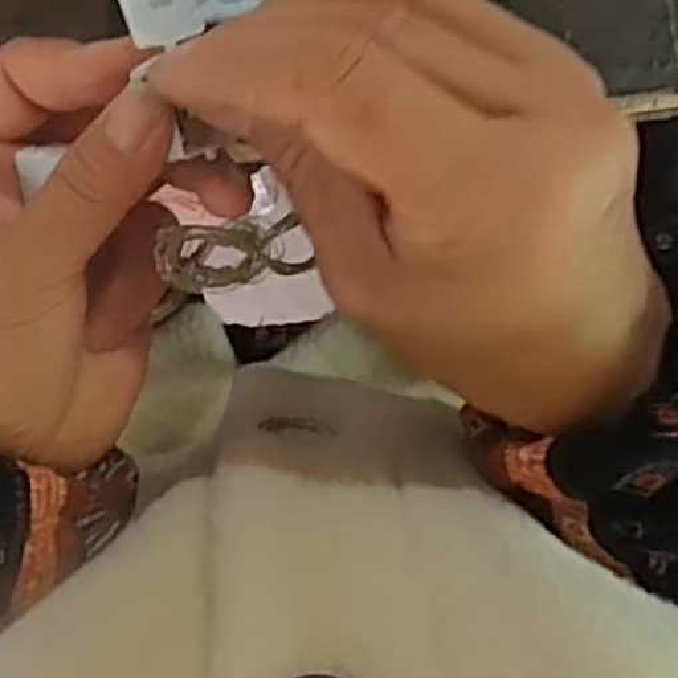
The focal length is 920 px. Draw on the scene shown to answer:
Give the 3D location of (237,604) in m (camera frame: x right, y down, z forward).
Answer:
(-0.024, 0.059, 0.221)

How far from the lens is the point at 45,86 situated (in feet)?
0.716

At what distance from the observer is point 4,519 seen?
8.99 inches

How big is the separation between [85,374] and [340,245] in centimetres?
8.2

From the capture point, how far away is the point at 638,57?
320 millimetres

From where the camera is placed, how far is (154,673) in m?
0.212

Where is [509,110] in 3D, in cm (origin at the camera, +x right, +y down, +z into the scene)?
(3.3, -4.5, 18.0)

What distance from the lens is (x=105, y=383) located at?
0.818 ft

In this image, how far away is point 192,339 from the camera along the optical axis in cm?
42.6

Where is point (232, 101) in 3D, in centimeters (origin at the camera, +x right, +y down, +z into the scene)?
(-2.1, -4.7, 17.8)

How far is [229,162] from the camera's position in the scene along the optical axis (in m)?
0.218

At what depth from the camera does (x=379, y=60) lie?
0.565 feet

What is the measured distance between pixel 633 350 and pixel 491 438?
44 mm

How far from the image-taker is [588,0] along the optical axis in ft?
1.015
